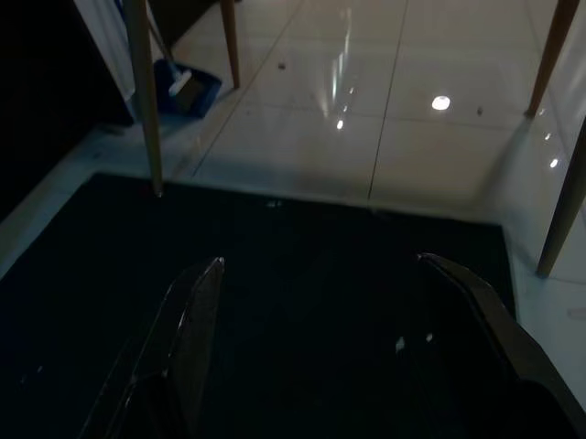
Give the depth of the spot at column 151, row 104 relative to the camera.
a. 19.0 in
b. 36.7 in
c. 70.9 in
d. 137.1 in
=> b. 36.7 in
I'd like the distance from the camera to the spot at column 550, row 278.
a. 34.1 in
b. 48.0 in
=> a. 34.1 in
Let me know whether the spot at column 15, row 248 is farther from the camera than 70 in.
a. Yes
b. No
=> b. No
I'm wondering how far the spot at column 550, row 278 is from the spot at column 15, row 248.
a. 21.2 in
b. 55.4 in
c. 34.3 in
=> b. 55.4 in
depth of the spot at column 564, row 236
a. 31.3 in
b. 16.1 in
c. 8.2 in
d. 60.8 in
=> a. 31.3 in
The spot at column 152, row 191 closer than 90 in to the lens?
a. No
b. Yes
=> b. Yes
